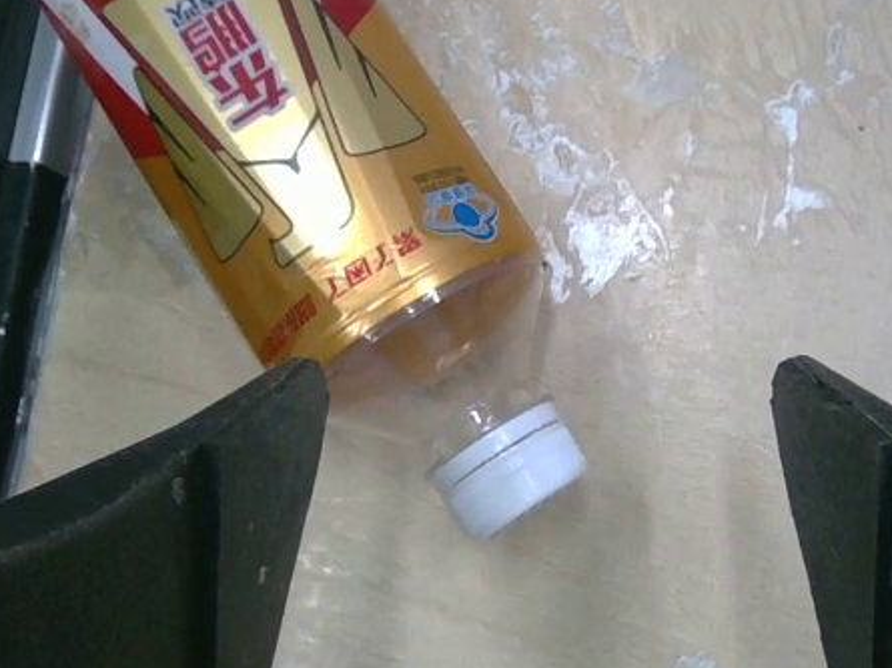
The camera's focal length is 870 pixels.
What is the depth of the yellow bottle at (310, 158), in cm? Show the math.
True span ≈ 6.1 cm
Edges: (186, 241), (428, 80)
Apparent span = √((428 − 186)² + (241 − 80)²) = 291 px
Distance = focal length × true span ÷ apparent span = 870 × 6.1 ÷ 291 = 18.2 cm
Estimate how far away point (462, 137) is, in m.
0.188
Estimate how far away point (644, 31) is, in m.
0.239
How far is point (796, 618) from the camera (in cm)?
20.3
